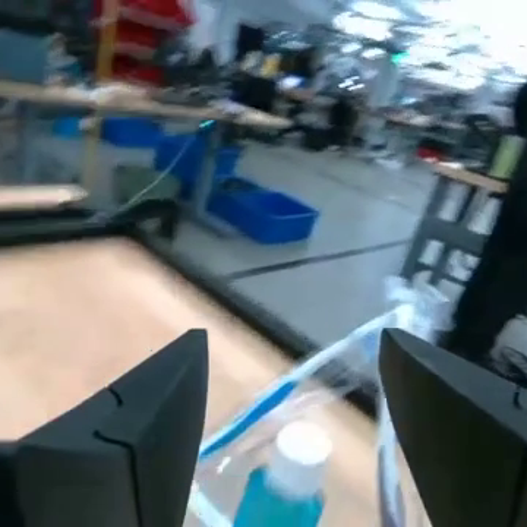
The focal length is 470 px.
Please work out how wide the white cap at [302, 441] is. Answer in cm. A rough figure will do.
2 centimeters
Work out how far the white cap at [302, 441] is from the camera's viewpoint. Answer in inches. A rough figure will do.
8 inches
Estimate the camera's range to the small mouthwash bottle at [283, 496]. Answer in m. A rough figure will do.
0.20 meters
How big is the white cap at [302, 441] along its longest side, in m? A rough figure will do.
0.03 meters
